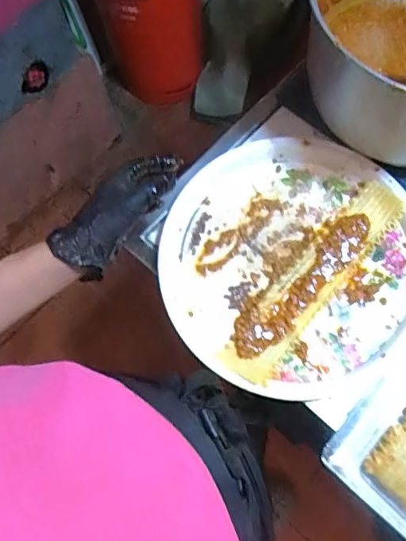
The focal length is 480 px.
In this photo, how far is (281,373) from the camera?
0.603 m

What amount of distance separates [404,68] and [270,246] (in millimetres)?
337

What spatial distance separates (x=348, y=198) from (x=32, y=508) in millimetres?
547

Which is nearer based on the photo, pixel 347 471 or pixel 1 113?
pixel 347 471

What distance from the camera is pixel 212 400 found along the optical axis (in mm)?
486

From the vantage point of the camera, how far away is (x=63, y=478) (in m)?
0.281

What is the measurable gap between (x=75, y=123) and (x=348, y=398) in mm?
1204

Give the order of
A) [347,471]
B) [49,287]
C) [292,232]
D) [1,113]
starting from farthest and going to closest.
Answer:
1. [1,113]
2. [292,232]
3. [347,471]
4. [49,287]

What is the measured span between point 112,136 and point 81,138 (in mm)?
102

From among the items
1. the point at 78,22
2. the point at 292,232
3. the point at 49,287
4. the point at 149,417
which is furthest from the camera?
the point at 78,22

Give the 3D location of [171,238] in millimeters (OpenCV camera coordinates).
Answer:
(-38, -45, 667)

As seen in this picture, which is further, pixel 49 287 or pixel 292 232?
pixel 292 232

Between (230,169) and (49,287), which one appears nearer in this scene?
(49,287)

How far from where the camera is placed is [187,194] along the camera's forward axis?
67.8 centimetres

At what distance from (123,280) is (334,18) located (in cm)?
108.0

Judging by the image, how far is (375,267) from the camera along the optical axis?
0.634m

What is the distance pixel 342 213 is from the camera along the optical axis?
65.7cm

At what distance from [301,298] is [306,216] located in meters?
0.122

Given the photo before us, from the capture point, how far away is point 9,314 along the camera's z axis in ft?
1.614

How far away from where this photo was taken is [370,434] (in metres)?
0.576

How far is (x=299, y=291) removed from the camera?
2.059 feet

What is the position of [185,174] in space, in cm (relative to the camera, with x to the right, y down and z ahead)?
(-2.1, -14.0, 69.5)

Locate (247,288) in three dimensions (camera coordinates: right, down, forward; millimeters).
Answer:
(63, 22, 644)
